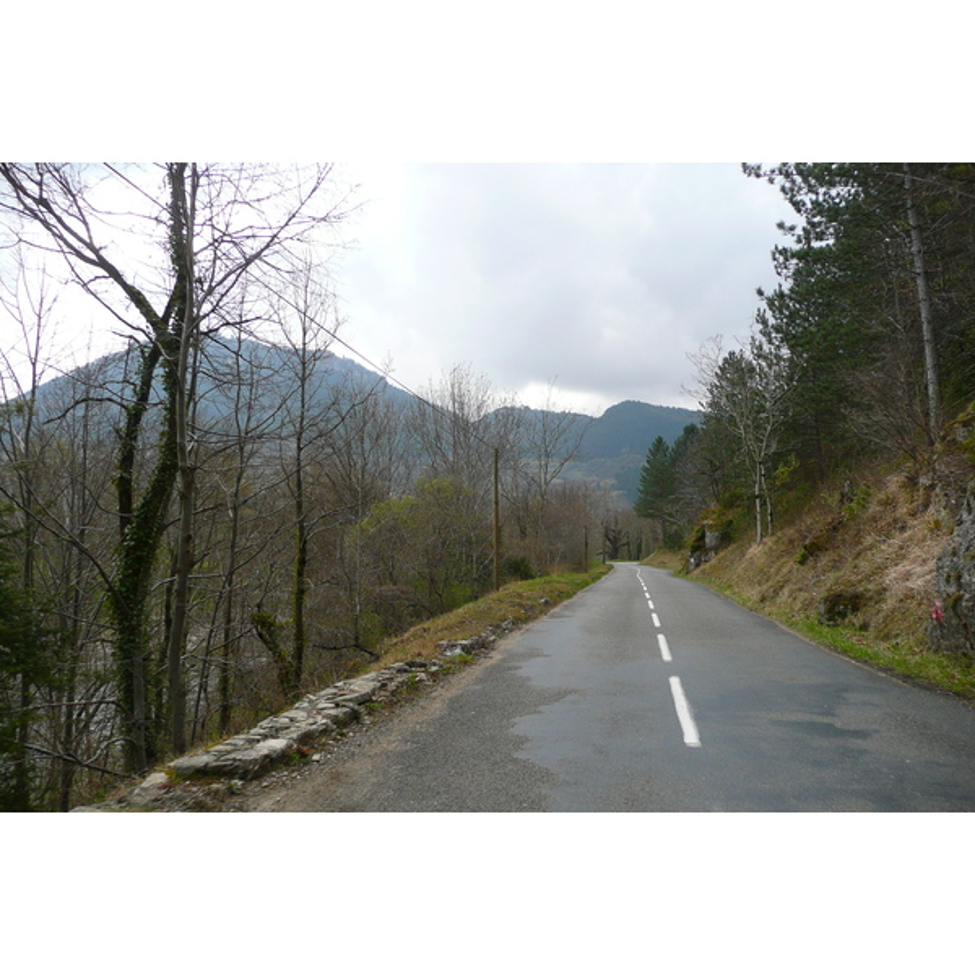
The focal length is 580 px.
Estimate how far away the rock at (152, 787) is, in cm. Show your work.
Endpoints: (132, 806), (167, 774)
Physical span ≈ 36.0 cm
Apparent span = sqrt((167 - 132)^2 + (806 - 774)^2) = 47 px
Distance from the camera = focal length * physical span / apparent span = 580 * 36.0 / 47 = 444.3 cm
